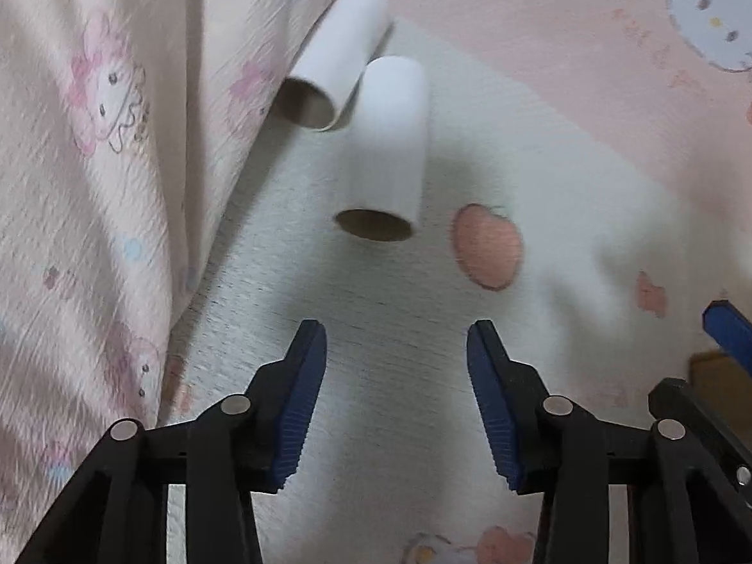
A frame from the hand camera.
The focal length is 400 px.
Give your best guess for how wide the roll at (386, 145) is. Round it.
0.04m
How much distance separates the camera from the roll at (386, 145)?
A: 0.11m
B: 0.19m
B
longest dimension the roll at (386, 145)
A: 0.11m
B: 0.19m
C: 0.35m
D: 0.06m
A
